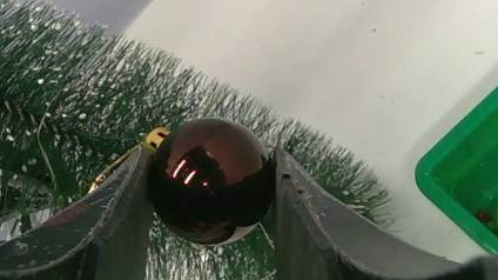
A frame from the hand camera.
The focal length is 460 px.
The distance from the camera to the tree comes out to 15.7 centimeters.
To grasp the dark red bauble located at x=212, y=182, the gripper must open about 3.5 centimeters.
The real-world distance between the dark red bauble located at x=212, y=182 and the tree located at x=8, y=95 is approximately 8.1 centimeters.
